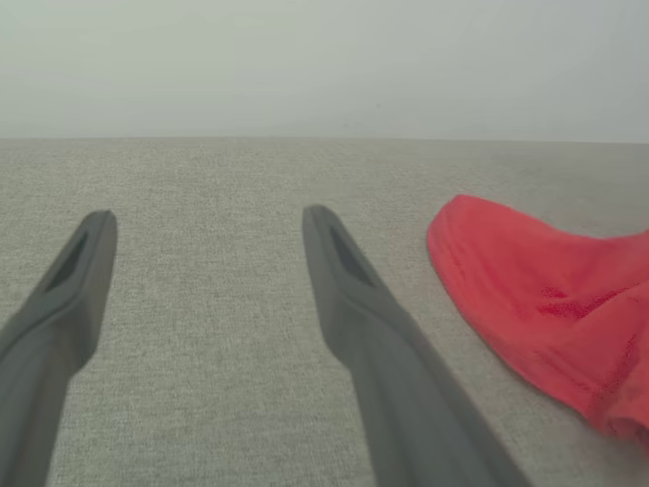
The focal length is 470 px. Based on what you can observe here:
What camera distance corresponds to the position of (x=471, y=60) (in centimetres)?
63.2

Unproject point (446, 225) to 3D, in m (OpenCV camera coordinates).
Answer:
(0.073, -0.012, 0.309)

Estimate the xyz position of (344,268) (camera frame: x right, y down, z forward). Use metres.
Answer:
(0.003, 0.004, 0.088)

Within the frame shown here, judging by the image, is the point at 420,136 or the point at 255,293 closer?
the point at 255,293

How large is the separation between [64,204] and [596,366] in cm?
30.6

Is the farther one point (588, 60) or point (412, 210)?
point (588, 60)

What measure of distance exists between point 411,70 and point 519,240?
1.309 feet

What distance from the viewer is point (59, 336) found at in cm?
6.9

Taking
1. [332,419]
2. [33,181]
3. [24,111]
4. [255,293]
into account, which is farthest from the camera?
[24,111]

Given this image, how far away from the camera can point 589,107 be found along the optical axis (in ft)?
2.412

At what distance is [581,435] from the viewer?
23.4 cm

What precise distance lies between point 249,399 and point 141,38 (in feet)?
1.477

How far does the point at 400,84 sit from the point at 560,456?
0.499 m

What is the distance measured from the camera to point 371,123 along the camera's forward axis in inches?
25.54

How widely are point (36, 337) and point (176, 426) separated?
0.464ft

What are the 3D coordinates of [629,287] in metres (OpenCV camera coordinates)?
(0.141, 0.020, 0.249)

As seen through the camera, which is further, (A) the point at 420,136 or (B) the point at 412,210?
(A) the point at 420,136

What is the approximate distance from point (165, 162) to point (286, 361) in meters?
0.206

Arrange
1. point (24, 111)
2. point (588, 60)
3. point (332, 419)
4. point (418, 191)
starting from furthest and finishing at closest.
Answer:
point (588, 60)
point (24, 111)
point (418, 191)
point (332, 419)

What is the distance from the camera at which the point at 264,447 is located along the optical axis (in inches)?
7.68

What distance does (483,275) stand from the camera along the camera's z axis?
0.284 meters

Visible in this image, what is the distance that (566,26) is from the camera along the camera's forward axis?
0.642m

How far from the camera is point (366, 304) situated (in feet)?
0.266
